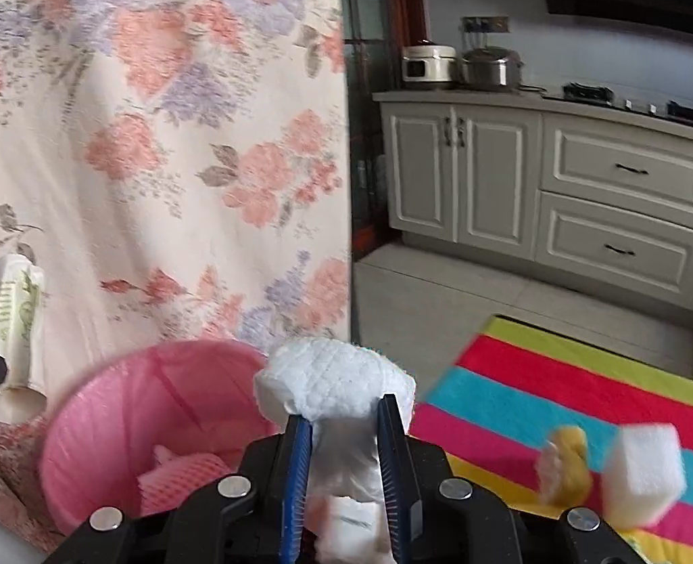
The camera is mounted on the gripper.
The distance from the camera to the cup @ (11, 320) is 18.7 centimetres.
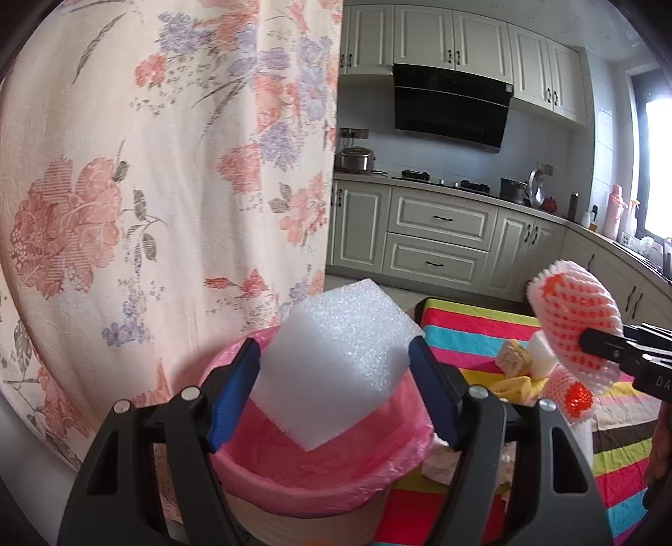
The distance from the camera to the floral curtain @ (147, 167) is 18.4 centimetres.
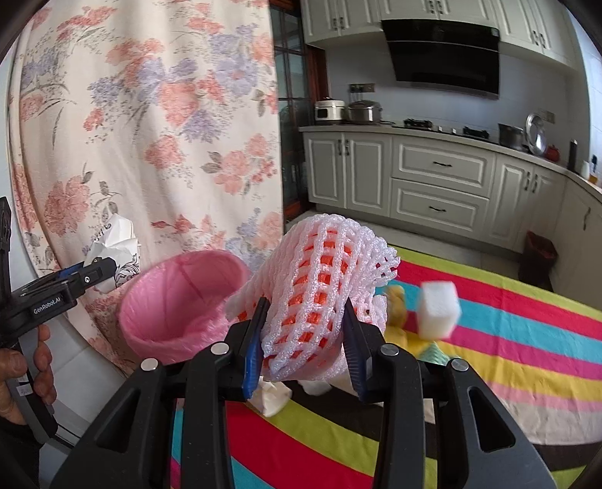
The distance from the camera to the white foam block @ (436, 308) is 27.1 centimetres.
